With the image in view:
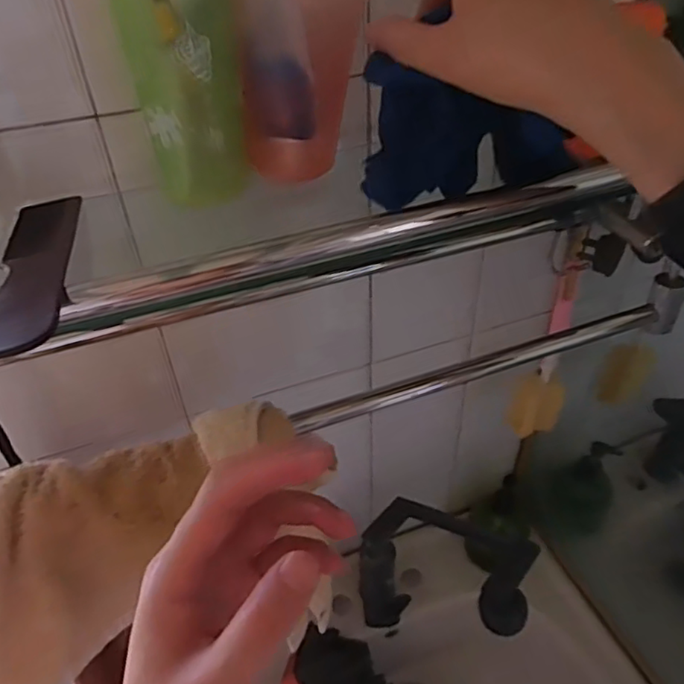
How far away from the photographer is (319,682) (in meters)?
0.66

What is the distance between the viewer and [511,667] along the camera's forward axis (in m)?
0.80

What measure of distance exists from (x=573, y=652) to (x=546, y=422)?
34.0 cm

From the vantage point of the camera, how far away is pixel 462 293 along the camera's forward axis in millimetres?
643

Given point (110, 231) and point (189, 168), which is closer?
point (189, 168)

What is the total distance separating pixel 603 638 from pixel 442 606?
0.21m

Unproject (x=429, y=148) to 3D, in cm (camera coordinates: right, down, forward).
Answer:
(4.7, -10.4, 31.8)

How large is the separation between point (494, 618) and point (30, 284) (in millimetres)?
538

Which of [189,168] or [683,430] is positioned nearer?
[189,168]

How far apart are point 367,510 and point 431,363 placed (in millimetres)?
253

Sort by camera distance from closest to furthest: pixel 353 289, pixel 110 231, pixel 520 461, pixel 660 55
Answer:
1. pixel 660 55
2. pixel 110 231
3. pixel 353 289
4. pixel 520 461

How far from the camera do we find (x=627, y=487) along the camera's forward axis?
0.99 m

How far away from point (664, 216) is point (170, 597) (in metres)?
0.25

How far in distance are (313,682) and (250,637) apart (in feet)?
1.69

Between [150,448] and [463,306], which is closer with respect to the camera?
[150,448]

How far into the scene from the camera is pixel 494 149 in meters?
0.33

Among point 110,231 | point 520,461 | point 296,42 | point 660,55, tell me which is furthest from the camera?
point 520,461

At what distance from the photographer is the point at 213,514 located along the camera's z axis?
0.24m

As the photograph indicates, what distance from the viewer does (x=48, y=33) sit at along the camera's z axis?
0.37 m

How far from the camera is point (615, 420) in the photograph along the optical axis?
0.81 metres

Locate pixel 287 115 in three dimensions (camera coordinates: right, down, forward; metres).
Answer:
(-0.035, -0.147, 0.386)

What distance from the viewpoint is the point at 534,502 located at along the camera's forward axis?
0.83 meters

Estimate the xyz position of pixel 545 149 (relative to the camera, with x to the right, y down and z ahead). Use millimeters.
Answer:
(106, -101, 310)
